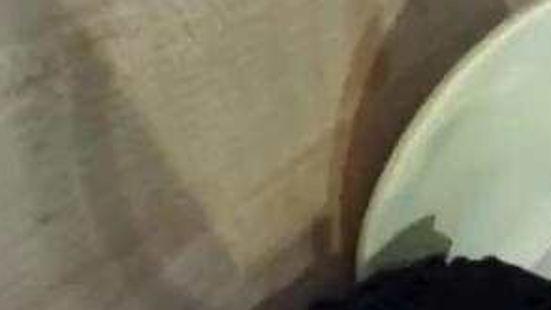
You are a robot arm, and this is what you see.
**Question:** what's the real distance the plate at x=508, y=121 to the spot at pixel x=226, y=186
Give it in cm.
**Answer:** 9.0 cm or so.

**Question:** Could you estimate how far the spot at pixel x=226, y=186 is from the camera (cm)?
**Answer:** Somewhere near 13.3 cm.

**Question:** please estimate depth for the spot at pixel x=47, y=141
Give it in cm.
**Answer:** About 9.9 cm from the camera.

**Question:** Is the spot at pixel x=354, y=12 further back in the scene than the plate at x=508, y=121?
**Answer:** No

**Question:** What depth would a depth sensor at the camera report for the spot at pixel x=497, y=245 (cm)?
**Answer:** Somewhere near 20.2 cm.

**Question:** From the camera's point of view, is the spot at pixel x=34, y=226 or the spot at pixel x=277, y=250 farther away?
**Answer:** Looks like the spot at pixel x=277, y=250.

**Question:** How far back from the lens is the spot at pixel x=499, y=115 (cm)?
**Answer:** It's 18.2 cm away.

**Question:** Could you work out the distance between the spot at pixel x=47, y=141 and the spot at pixel x=354, y=12 (cm)?
**Answer:** They're about 8.1 cm apart.

